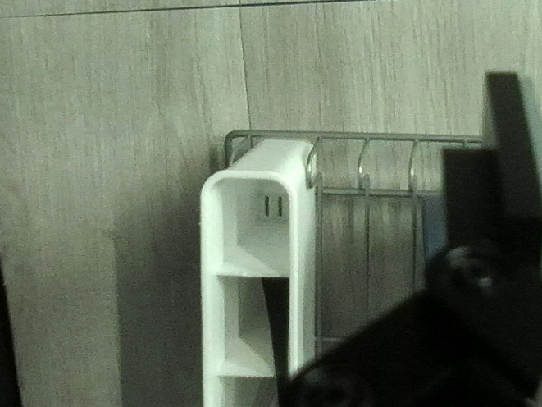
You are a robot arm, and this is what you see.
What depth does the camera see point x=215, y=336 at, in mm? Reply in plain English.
Point x=215, y=336 appears at a camera distance of 438 millimetres.

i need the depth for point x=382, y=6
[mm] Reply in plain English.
Along the camera's viewing axis, point x=382, y=6 is 473 millimetres out.

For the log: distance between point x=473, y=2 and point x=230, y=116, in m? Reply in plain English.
The actual distance between point x=473, y=2 and point x=230, y=116 is close to 0.151 metres.

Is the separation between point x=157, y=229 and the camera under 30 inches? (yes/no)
Yes.

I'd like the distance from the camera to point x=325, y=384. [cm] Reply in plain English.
Along the camera's viewing axis, point x=325, y=384 is 9.9 centimetres out.

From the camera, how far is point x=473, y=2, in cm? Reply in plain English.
The z-distance from the camera to point x=473, y=2 is 46.1 centimetres.

